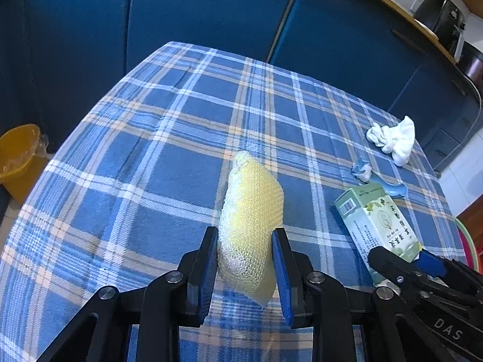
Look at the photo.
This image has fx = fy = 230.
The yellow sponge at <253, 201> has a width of 2.9 centimeters.
